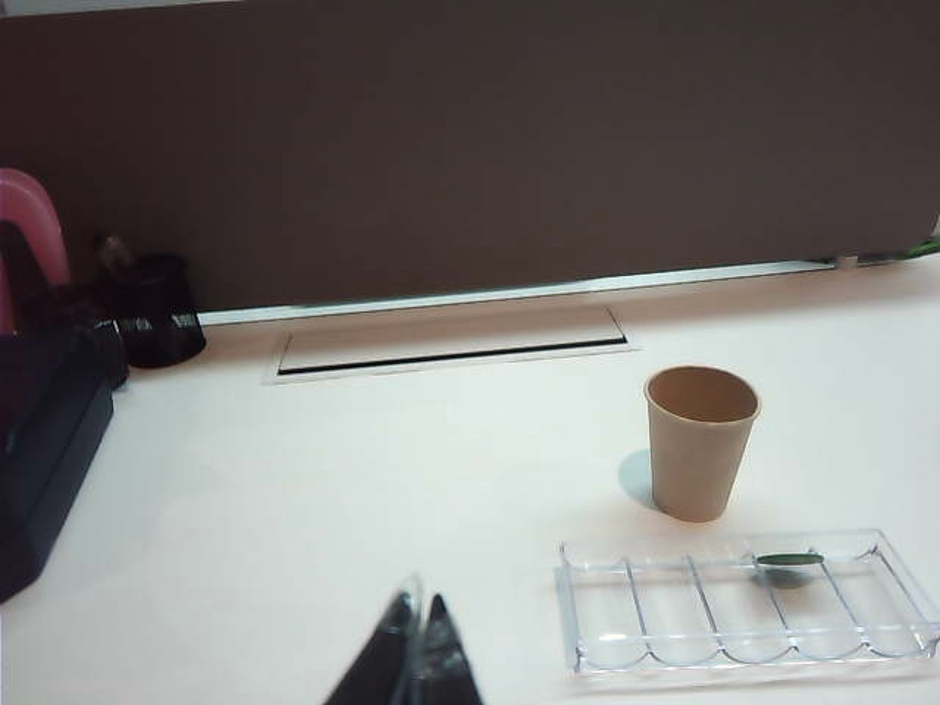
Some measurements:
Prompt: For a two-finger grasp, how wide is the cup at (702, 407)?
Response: About 0.060 m.

